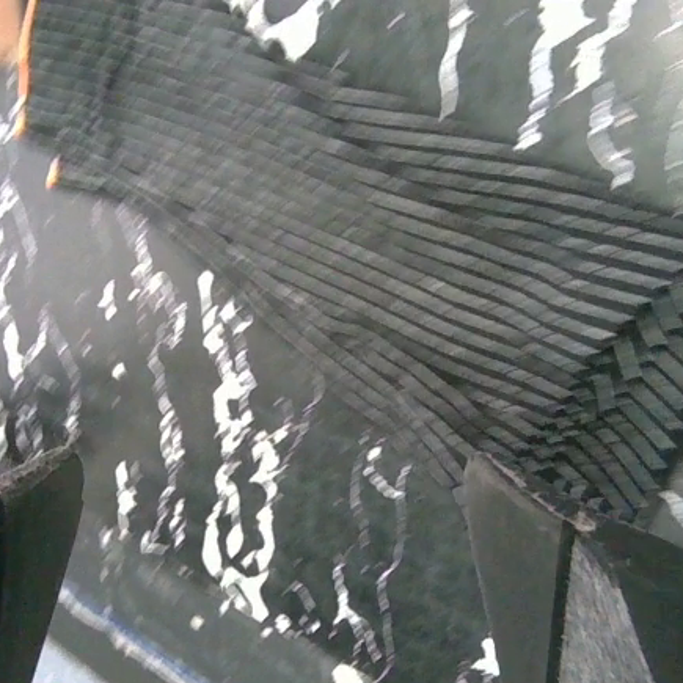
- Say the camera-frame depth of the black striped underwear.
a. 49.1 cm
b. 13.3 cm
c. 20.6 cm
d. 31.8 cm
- c. 20.6 cm
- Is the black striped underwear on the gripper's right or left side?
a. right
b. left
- a. right
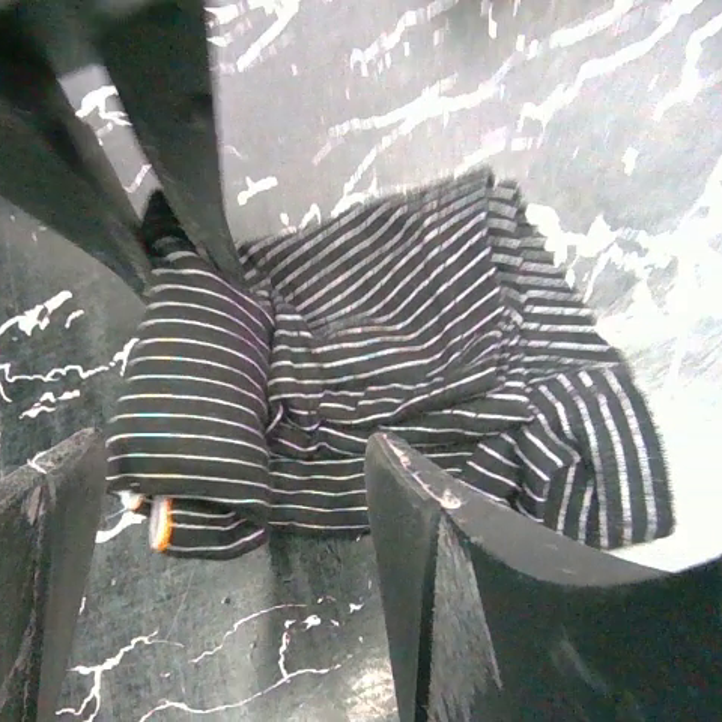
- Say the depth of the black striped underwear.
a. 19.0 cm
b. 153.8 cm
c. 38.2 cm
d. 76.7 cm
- a. 19.0 cm
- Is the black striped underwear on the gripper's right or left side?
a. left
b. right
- b. right
